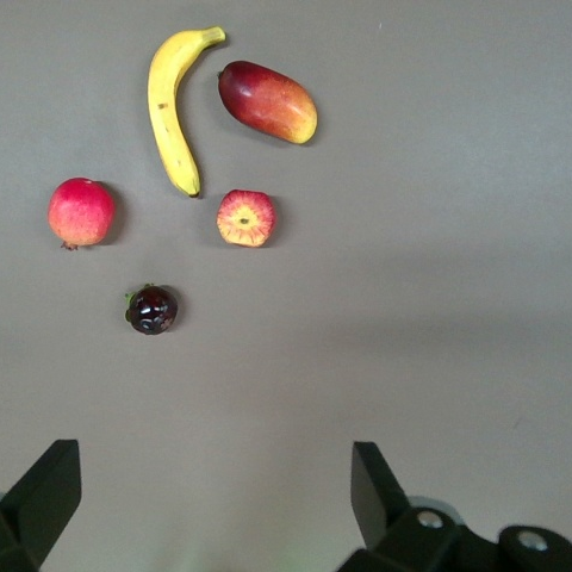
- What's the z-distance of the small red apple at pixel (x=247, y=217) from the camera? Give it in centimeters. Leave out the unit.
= 51.3
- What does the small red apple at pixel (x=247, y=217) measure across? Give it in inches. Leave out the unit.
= 2.6
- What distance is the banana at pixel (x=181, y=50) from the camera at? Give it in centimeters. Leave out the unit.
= 51.7
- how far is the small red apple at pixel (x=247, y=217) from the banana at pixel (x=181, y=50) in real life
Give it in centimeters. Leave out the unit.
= 20.3
